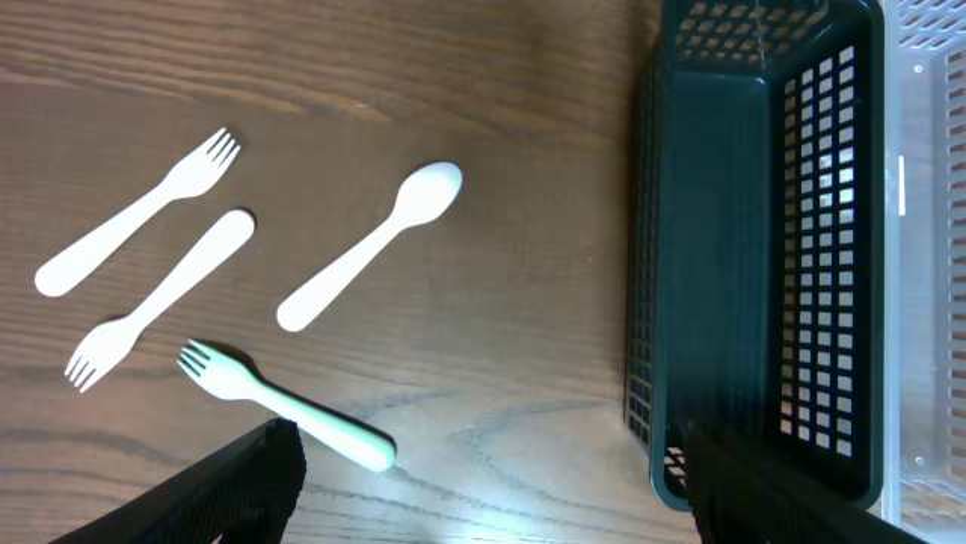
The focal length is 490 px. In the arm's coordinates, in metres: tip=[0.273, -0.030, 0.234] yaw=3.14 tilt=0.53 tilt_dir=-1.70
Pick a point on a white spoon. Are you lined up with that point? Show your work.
White spoon: at (370, 247)
Where the gripper would land: (458, 347)
Gap right in the image ≈ -0.061 m
Gap up in the image ≈ 0.068 m
Image right, in the arm's axes = (cos(yaw), sin(yaw)) = (cos(3.14), sin(3.14)) = (-1.000, 0.002)
Image up, in the arm's axes = (-sin(yaw), cos(yaw)) = (-0.002, -1.000)
Move = gap right · image right + gap up · image up = -0.061 · (-1.000, 0.002) + 0.068 · (-0.002, -1.000) = (0.061, -0.068) m
Target = tip + move = (0.273, -0.030) + (0.061, -0.068) = (0.334, -0.098) m
Length of the move = √(0.061² + (-0.068)²) = 0.091 m
Lined up (within 0.02 m)? 0.091 ≥ 0.02, so no
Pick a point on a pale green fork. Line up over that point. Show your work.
Pale green fork: at (287, 407)
Where the gripper would land: (458, 347)
Gap right in the image ≈ -0.113 m
Gap up in the image ≈ -0.040 m
Image right, in the arm's axes = (cos(yaw), sin(yaw)) = (cos(3.14), sin(3.14)) = (-1.000, 0.002)
Image up, in the arm's axes = (-sin(yaw), cos(yaw)) = (-0.002, -1.000)
Move = gap right · image right + gap up · image up = -0.113 · (-1.000, 0.002) + (-0.040) · (-0.002, -1.000) = (0.113, 0.040) m
Target = tip + move = (0.273, -0.030) + (0.113, 0.040) = (0.386, 0.010) m
Length of the move = √(0.113² + 0.040²) = 0.120 m
Lined up to begin with (within 0.02 m)? 0.120 ≥ 0.02, so no
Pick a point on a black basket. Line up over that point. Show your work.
Black basket: at (755, 259)
Where the gripper would land: (458, 347)
Gap right in the image ≈ 0.212 m
Gap up in the image ≈ 0.064 m
Image right, in the arm's axes = (cos(yaw), sin(yaw)) = (cos(3.14), sin(3.14)) = (-1.000, 0.002)
Image up, in the arm's axes = (-sin(yaw), cos(yaw)) = (-0.002, -1.000)
Move = gap right · image right + gap up · image up = 0.212 · (-1.000, 0.002) + 0.064 · (-0.002, -1.000) = (-0.212, -0.064) m
Target = tip + move = (0.273, -0.030) + (-0.212, -0.064) = (0.061, -0.094) m
Length of the move = √((-0.212)² + (-0.064)²) = 0.221 m
Lined up to begin with (within 0.02 m)? 0.221 ≥ 0.02, so no
